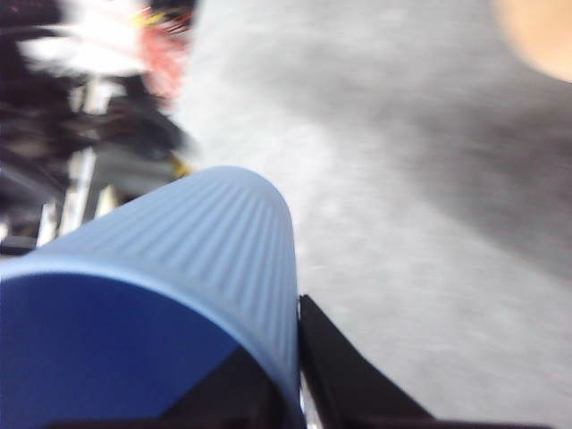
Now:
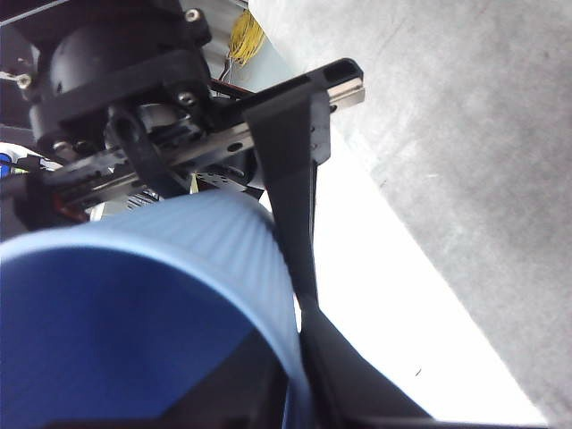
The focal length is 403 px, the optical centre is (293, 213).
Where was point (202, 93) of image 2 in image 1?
moved
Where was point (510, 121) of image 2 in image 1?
[355, 218]
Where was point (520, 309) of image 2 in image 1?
[386, 368]
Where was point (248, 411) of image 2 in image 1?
on the gripper
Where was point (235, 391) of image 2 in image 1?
on the gripper
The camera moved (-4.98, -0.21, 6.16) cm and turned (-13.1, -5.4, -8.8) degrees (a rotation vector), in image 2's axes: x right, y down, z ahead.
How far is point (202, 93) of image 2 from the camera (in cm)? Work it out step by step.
In image 1: it moved, so can't triangulate
Estimated depth: about 14.3 cm
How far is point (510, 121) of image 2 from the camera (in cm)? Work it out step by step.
In image 1: (355, 218)
Lens distortion: small
With the camera's turn undone = (355, 218) rotated by (13.1, 5.4, 8.8) degrees = (402, 137)
Disparity in x = 402 - 510 = -108 px
Pixels from centre = 402 - 293 = 109 px
Depth = (focal length * move right - pixels from centre * move ahead) / disparity = (403 * (-4.98) - 109 * 6.16) / (-108) = (-2006.94 - 671.44) / (-108) = -2678.38 / (-108) = 24.8 cm
